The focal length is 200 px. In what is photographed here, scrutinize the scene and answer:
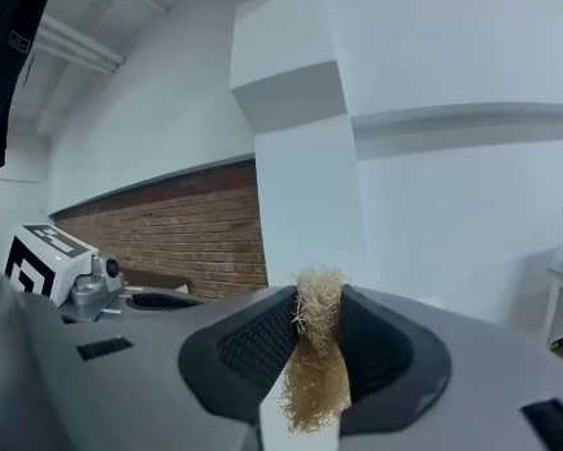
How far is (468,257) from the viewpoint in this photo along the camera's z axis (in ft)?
2.050

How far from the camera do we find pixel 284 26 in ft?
1.638

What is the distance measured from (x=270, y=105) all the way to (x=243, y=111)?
0.116m

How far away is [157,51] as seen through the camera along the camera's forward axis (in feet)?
3.477

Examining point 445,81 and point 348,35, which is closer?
point 445,81

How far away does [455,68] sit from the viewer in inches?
16.06

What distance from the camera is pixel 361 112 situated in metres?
0.596

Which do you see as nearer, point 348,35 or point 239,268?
point 348,35

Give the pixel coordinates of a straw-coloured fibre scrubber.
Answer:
(315, 356)

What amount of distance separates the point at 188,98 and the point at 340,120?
35.28 inches

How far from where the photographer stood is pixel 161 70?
3.409ft

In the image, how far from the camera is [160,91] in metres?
1.048

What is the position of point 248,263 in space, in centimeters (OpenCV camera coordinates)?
(-17.8, 20.3, 107.6)

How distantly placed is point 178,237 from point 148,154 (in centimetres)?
56.6

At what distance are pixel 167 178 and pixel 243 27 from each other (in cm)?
103.5

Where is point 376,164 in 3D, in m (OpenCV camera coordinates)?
(0.402, -0.252, 0.734)

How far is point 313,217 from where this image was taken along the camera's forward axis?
70.1 centimetres

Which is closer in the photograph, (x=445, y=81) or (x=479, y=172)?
(x=445, y=81)
